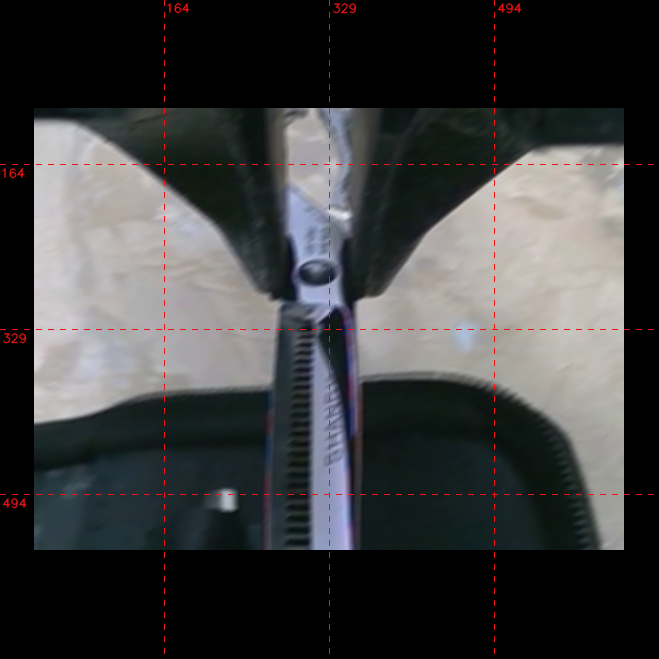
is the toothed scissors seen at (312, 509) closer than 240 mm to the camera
Yes.
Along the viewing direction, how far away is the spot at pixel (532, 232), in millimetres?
Approx. 207 mm.
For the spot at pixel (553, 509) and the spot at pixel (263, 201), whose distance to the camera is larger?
The spot at pixel (553, 509).
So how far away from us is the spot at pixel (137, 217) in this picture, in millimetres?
Approx. 223 mm.
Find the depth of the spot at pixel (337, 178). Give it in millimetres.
Approx. 229 mm.
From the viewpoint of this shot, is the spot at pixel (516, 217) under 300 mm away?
Yes.
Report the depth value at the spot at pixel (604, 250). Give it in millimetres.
Approx. 201 mm.
